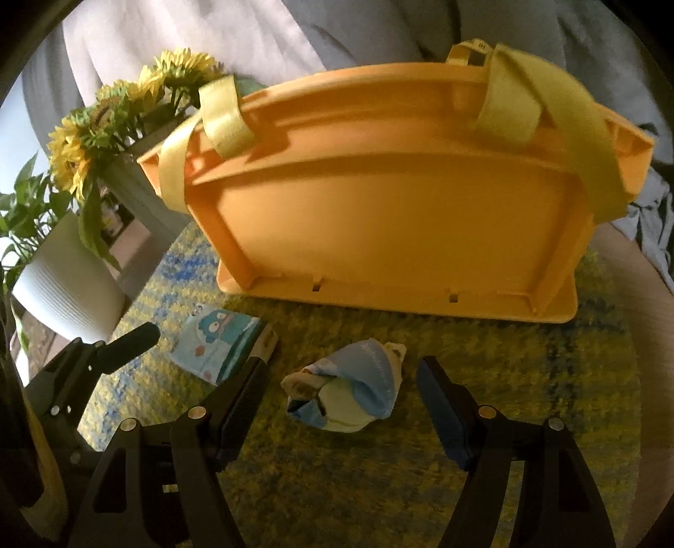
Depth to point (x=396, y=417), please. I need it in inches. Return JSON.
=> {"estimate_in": 5.1}
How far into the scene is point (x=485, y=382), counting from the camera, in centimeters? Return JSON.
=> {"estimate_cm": 12.9}
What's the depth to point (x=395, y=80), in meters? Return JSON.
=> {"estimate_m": 0.063}
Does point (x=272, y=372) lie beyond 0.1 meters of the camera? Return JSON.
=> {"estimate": true}
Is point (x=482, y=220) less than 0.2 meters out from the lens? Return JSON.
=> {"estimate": true}
